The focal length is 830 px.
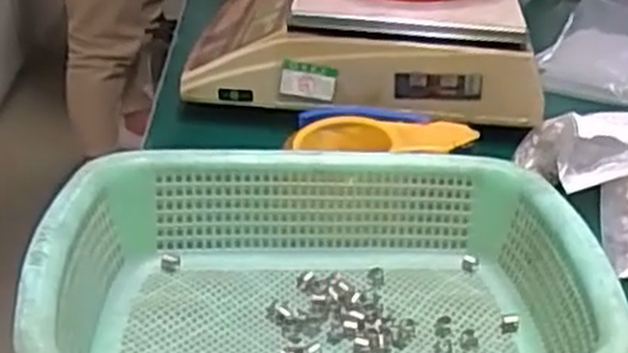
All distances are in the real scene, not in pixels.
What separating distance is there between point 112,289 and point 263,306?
9.1 centimetres

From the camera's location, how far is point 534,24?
125.7 centimetres

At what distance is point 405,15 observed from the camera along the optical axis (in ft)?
2.435

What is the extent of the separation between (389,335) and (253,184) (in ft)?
0.430

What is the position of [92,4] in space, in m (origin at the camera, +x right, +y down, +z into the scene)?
(-0.472, -0.370, 1.861)

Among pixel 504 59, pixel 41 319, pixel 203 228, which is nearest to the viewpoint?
pixel 41 319

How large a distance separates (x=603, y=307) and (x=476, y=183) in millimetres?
157

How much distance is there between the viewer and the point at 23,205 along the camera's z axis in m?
2.571

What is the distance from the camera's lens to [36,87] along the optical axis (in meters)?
2.817

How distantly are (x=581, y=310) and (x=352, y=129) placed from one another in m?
0.267

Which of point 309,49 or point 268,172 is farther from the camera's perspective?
point 309,49

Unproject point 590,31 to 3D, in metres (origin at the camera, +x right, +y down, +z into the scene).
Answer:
(0.328, -0.173, 0.969)

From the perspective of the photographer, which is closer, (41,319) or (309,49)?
(41,319)

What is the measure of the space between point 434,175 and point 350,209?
6.1 centimetres

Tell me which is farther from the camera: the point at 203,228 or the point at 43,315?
the point at 203,228

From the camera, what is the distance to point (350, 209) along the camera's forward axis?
557 mm

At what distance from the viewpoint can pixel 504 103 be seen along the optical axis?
731 millimetres

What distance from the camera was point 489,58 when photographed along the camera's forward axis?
2.359ft

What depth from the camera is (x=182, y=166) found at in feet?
1.758

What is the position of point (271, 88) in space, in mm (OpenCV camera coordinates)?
(-36, -78, 748)

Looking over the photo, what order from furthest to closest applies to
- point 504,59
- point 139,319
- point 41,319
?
point 504,59, point 139,319, point 41,319

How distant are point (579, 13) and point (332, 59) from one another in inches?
16.25

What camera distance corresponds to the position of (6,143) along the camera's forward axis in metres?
2.694
